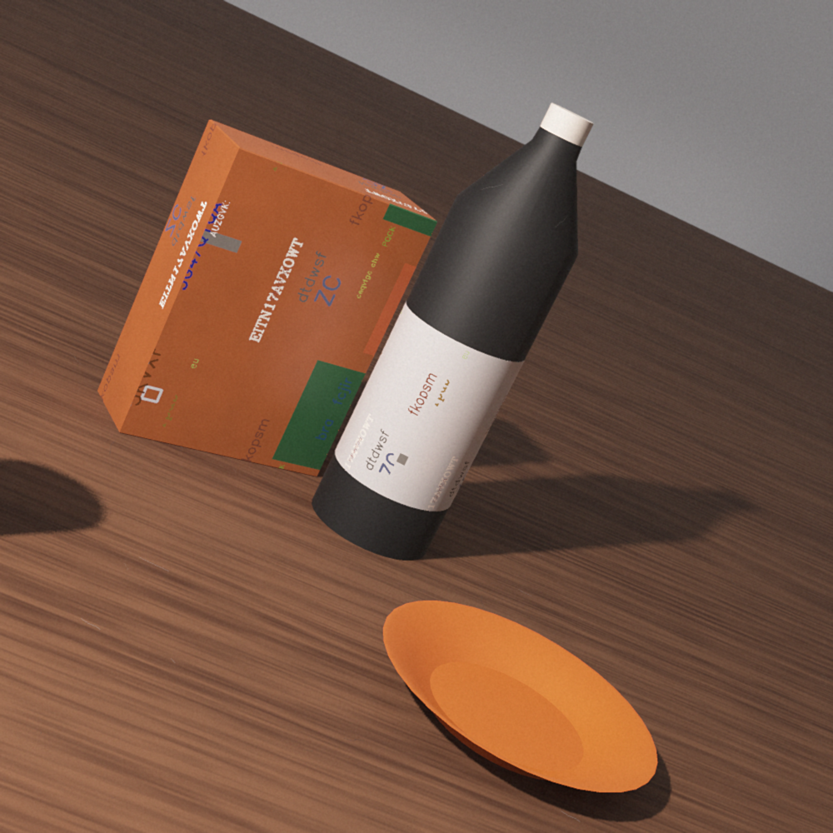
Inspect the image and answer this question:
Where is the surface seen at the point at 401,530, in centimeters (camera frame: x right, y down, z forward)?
(-1.0, 7.6, 88.9)

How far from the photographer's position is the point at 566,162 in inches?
33.10

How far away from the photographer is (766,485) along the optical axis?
5.262 ft

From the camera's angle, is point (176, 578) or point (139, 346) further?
point (139, 346)

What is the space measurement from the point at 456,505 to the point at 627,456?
1.412 ft

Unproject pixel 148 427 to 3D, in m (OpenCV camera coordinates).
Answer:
(-0.179, 0.008, 0.891)

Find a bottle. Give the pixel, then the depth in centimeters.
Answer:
(457, 346), 84.8 centimeters

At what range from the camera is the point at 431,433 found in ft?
2.840

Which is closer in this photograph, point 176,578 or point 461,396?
point 176,578

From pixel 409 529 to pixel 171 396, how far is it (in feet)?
0.596

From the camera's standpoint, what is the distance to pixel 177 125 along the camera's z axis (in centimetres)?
204.2

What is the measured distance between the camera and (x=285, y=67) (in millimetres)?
3581

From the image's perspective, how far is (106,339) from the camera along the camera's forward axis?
3.400ft

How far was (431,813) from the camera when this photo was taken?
0.640 meters

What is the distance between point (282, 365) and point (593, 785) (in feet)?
1.197

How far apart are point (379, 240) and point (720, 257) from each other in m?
3.561

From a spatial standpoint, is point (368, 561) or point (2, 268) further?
point (2, 268)

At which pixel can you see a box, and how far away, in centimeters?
[262,304], 88.5 centimeters

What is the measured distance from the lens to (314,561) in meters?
0.838
